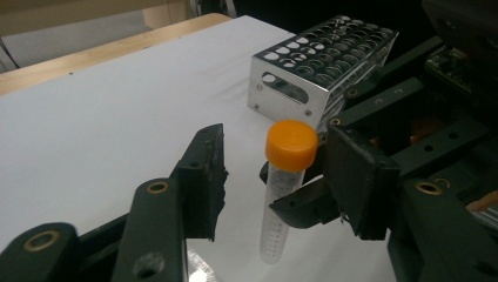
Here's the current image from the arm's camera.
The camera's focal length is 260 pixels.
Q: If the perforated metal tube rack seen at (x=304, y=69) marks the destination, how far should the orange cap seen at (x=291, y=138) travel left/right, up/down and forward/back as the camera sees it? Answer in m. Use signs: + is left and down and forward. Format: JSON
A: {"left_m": -0.046, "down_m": -0.079, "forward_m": 0.183}
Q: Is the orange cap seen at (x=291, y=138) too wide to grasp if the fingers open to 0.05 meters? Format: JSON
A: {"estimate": false}
